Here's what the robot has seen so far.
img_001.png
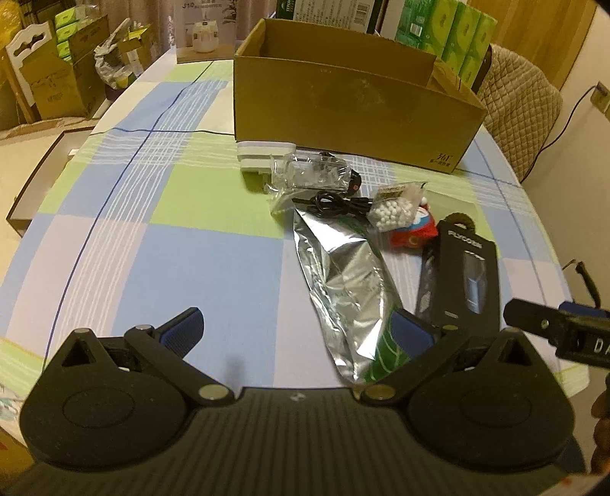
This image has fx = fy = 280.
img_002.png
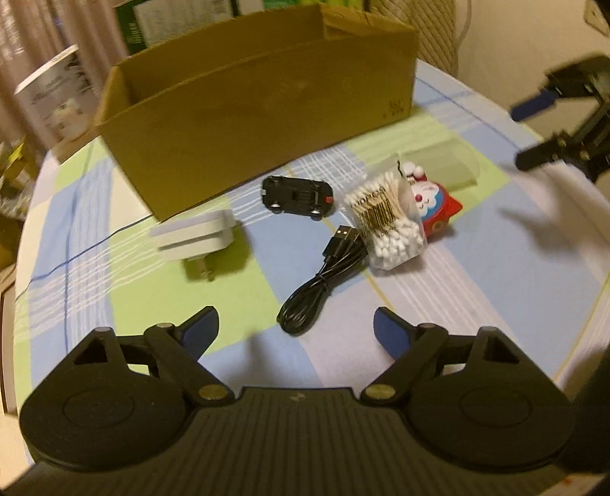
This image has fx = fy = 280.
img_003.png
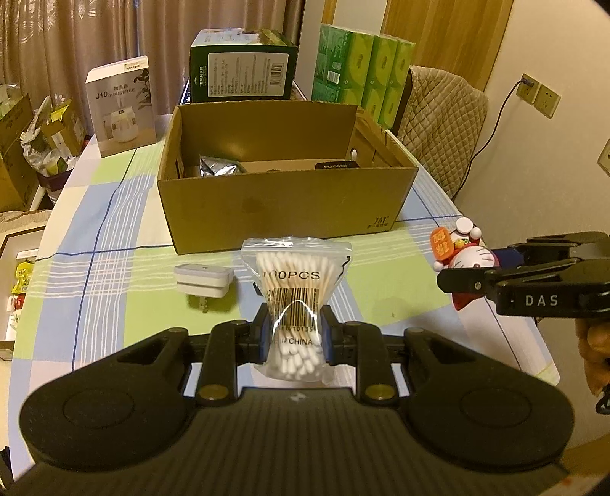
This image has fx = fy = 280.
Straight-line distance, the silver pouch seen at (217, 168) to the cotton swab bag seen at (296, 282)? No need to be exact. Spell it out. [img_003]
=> three hundred thirty-nine millimetres
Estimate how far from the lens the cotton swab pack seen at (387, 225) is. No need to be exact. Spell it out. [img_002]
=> one hundred ninety-six millimetres
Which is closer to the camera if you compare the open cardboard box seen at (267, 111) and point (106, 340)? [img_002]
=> point (106, 340)
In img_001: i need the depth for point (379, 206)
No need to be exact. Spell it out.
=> two hundred sixty-five millimetres
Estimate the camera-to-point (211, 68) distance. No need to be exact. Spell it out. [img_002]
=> three hundred fifty-one millimetres
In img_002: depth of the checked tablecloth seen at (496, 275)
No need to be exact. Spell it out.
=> two hundred millimetres
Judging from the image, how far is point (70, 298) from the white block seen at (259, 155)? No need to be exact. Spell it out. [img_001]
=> two hundred forty-seven millimetres
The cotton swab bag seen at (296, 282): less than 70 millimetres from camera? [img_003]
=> no
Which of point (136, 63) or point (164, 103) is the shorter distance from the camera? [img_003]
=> point (136, 63)
